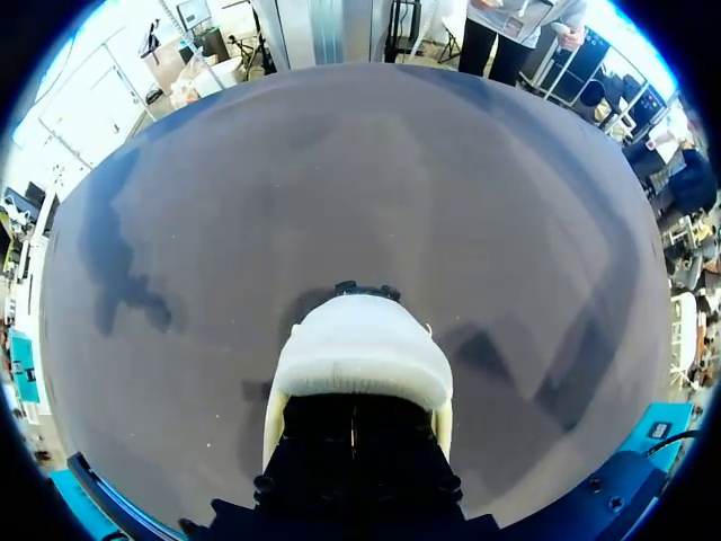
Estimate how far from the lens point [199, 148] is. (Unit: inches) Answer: 8.1 in
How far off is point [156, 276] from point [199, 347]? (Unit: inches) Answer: 3.6 in
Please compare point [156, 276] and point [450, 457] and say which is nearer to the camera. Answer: Point [450, 457]
